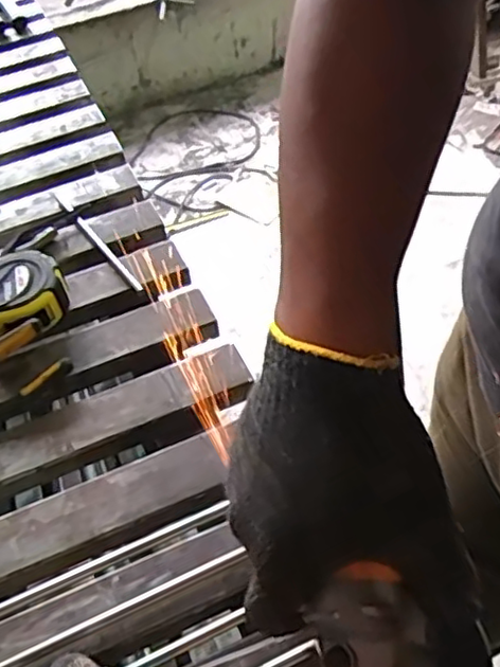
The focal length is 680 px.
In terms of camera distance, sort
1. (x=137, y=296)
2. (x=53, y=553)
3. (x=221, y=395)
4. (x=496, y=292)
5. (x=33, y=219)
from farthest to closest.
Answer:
1. (x=33, y=219)
2. (x=137, y=296)
3. (x=221, y=395)
4. (x=53, y=553)
5. (x=496, y=292)

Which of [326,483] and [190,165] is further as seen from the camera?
[190,165]

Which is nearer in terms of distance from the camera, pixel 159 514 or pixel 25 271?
pixel 159 514

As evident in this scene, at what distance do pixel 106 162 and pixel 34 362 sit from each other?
29.8cm

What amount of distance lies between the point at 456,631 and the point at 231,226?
5.557 ft

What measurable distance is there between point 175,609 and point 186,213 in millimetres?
1679

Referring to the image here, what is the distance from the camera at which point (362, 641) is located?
35.6cm

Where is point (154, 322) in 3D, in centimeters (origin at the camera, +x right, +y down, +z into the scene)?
(-8.9, -1.1, 62.7)

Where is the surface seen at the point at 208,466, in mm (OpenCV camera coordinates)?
(-33, 101, 531)

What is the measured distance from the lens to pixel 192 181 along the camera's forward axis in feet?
7.072

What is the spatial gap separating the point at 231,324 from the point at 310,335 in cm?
145.7

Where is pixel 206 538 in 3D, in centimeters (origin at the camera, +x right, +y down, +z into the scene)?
(-3.2, 14.4, 49.2)

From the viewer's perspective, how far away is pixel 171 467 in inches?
20.91

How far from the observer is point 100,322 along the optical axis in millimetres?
646

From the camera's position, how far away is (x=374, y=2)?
31.4 cm

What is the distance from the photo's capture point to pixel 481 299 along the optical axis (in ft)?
1.282

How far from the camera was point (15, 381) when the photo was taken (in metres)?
0.590

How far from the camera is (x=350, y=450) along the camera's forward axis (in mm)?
323

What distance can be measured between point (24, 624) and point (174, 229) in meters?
1.630

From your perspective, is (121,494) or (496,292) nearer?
(496,292)

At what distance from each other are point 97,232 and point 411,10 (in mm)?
475

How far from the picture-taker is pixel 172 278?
2.198 ft

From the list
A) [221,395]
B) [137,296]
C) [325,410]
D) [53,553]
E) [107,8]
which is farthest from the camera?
[107,8]
